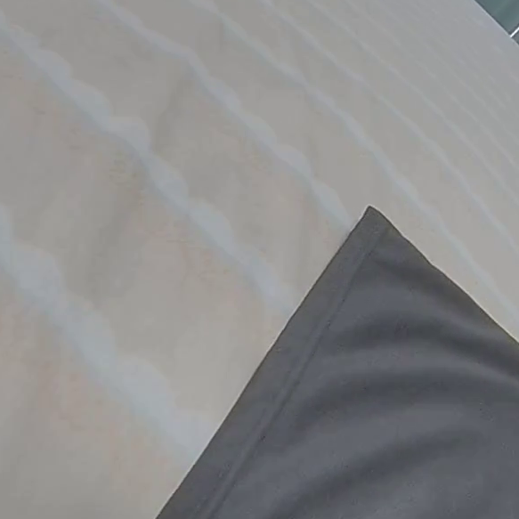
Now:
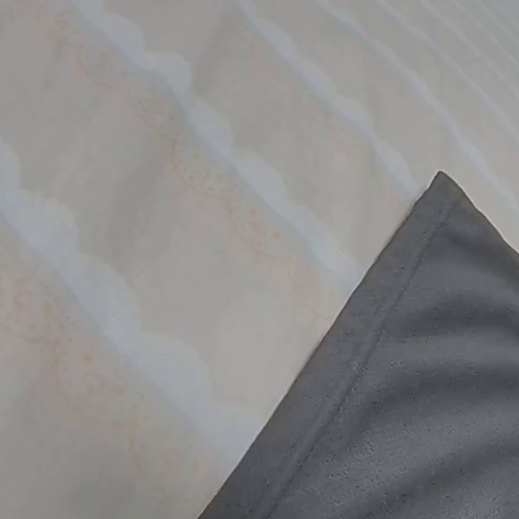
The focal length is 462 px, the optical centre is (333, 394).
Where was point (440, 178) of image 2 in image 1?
[369, 212]
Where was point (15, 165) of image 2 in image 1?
[7, 221]
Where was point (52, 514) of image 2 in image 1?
[50, 501]
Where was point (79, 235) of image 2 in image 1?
[63, 278]
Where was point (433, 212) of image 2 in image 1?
[363, 243]
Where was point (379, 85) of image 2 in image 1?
[317, 130]
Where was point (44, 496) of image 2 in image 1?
[42, 486]
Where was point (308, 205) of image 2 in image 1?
[252, 243]
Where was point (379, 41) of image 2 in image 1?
[318, 88]
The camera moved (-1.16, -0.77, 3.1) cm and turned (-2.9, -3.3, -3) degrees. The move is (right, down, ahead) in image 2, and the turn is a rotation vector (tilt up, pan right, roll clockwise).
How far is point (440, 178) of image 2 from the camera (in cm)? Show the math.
Match in image 1: (369, 212)
Lens distortion: too large to triangulate
Depth by eye ≈ 22.2 cm
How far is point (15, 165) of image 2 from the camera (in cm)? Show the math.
Match in image 1: (7, 221)
Lens distortion: too large to triangulate
Depth by eye ≈ 11.2 cm
